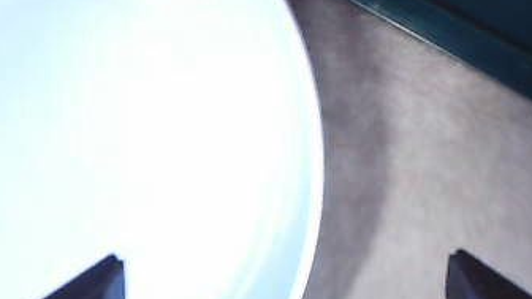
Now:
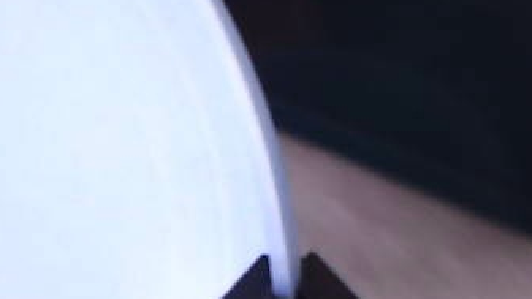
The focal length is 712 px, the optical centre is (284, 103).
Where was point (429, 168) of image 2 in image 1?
[442, 22]
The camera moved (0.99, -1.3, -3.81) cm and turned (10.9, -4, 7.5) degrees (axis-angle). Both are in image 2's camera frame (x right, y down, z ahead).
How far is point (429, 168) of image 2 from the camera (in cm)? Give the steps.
Match in image 1: (442, 22)
Lens distortion: small
Without the rotation = (442, 22) rotated by (-10.9, 4, -7.5) degrees = (491, 134)
Parallax in x = 491 − 429 = 62 px
Pixels from centre = 491 − 284 = 207 px
Depth = (focal length × move right − pixels from centre × move ahead) ÷ parallax = (712 × 0.99 − 207 × (-3.81)) ÷ 62 = (704.88 − (-788.67)) ÷ 62 = 1493.55 ÷ 62 = 24.1 cm
